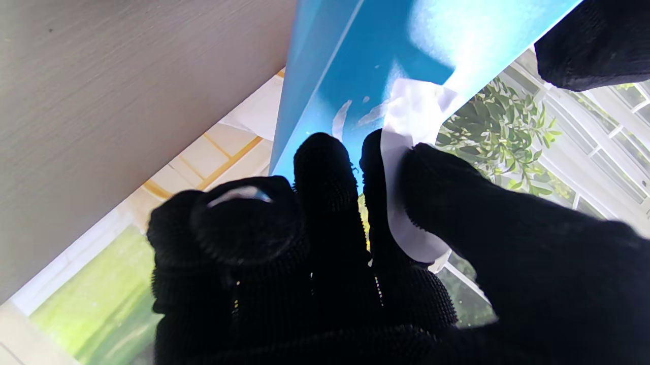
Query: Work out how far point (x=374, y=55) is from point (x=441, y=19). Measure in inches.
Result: My estimate is 0.9 in.
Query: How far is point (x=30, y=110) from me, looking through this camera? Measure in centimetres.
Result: 18.7 cm from the camera.
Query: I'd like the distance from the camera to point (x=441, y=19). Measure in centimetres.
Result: The depth is 8.8 cm.
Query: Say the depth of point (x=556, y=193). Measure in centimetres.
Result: Approximately 53.7 cm.
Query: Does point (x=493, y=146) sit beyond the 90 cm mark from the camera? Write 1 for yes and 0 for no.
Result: 0
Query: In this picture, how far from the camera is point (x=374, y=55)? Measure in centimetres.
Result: Depth: 9.9 cm.
